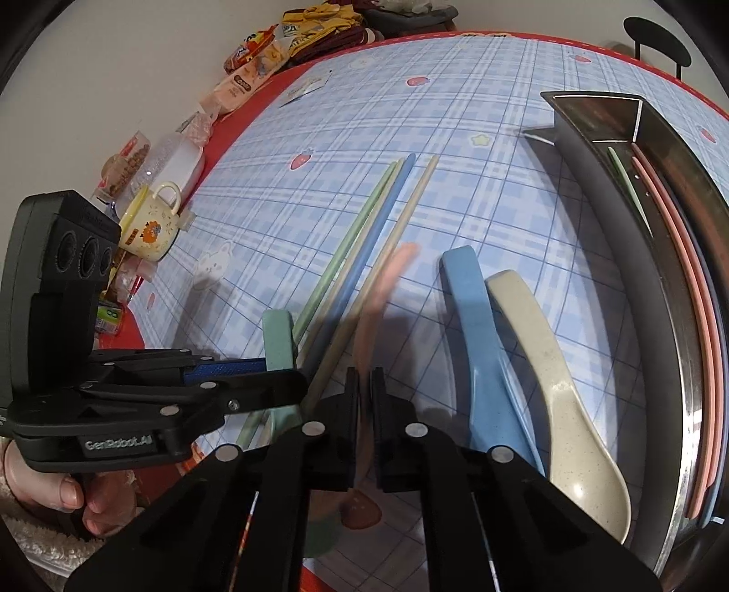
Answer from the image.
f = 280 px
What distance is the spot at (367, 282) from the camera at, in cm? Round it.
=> About 16 cm
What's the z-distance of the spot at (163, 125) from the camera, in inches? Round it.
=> About 19 in
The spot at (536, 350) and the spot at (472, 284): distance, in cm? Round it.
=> About 4 cm
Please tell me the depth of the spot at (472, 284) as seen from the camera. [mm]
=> About 117 mm
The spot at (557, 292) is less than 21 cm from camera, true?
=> Yes
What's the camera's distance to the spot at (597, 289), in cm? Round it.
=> About 10 cm
